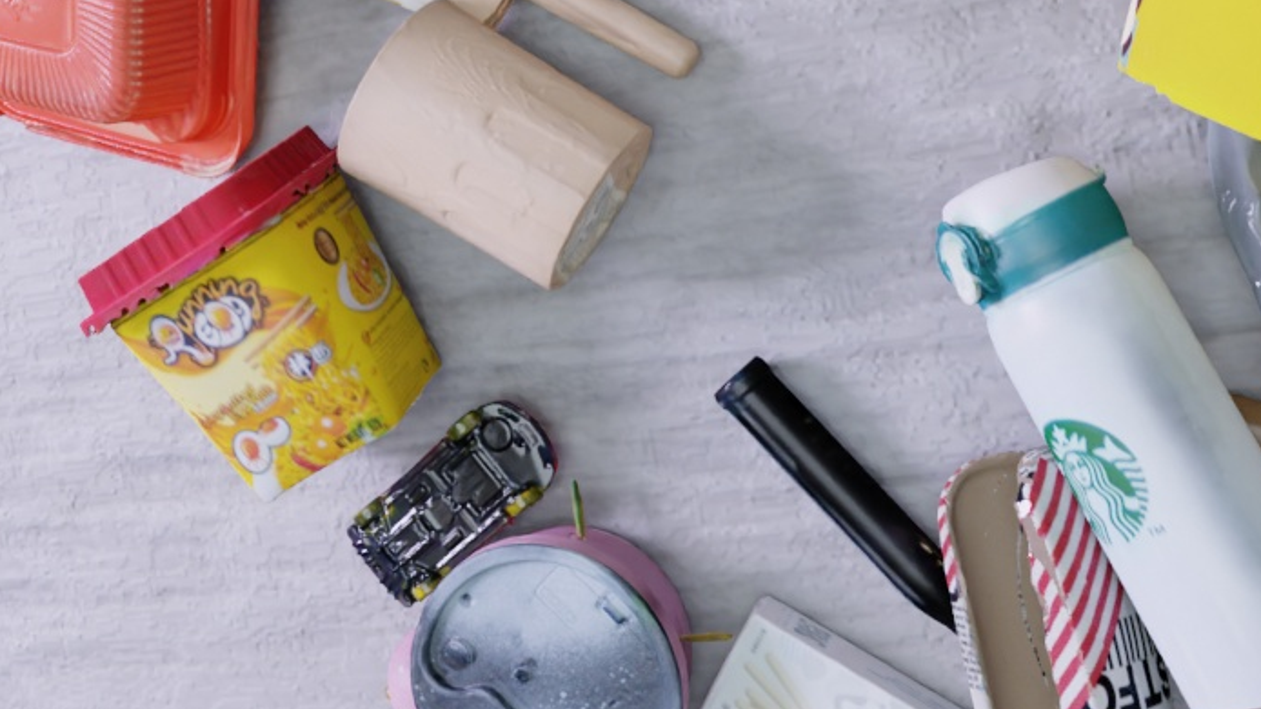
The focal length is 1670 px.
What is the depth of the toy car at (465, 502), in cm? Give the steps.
Opposite edges: (370, 569), (541, 423)
Physical size ≈ 9.8 cm
Size in the image = √((541 - 370)² + (569 - 423)²) = 225 px
Depth = focal length · physical size / size in the image = 1670 · 9.8 / 225 = 72.7 cm
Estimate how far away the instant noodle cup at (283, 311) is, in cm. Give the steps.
Opposite edges: (83, 331), (336, 159)
Physical size ≈ 13.2 cm
Size in the image = √((336 - 83)² + (331 - 159)²) = 306 px
Depth = focal length · physical size / size in the image = 1670 · 13.2 / 306 = 72.0 cm
